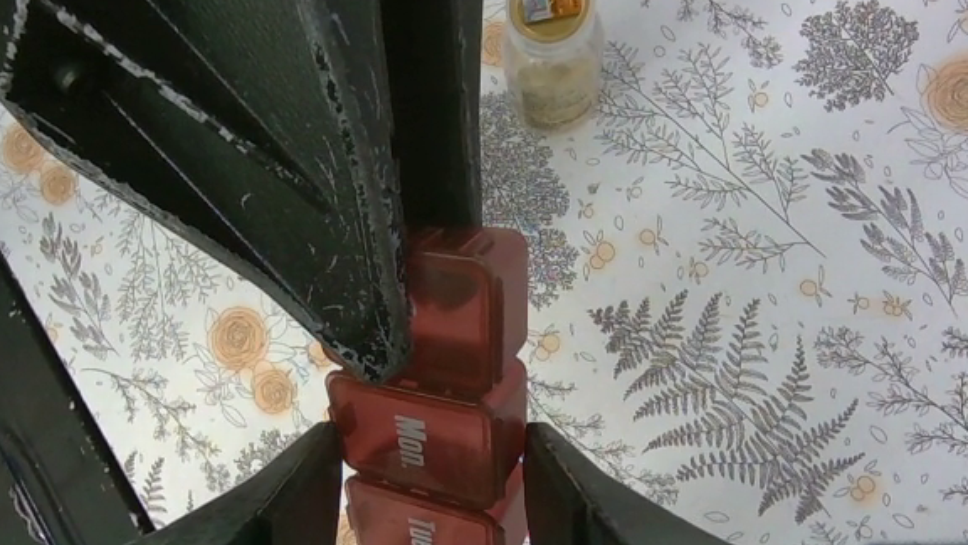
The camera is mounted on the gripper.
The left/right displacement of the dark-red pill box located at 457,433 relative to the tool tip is 0.6 cm right.
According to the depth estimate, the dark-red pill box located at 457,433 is 12.8 cm from the camera.
